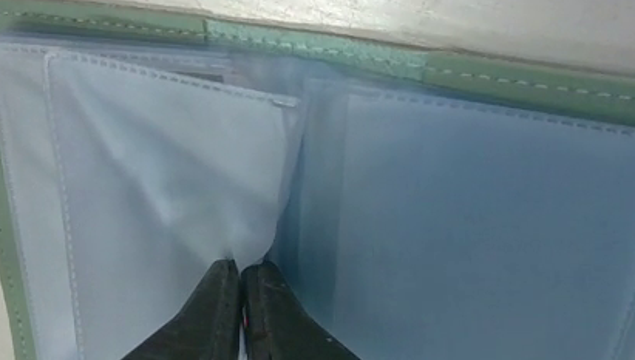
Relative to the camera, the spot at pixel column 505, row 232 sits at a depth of 0.13 meters.
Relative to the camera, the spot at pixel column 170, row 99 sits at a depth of 0.13 meters.
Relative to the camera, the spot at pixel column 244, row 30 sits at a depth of 0.13 meters.
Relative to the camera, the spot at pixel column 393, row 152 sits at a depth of 0.13 meters.
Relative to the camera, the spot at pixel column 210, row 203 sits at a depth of 0.14 meters.
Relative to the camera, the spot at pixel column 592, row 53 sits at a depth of 0.11 meters.
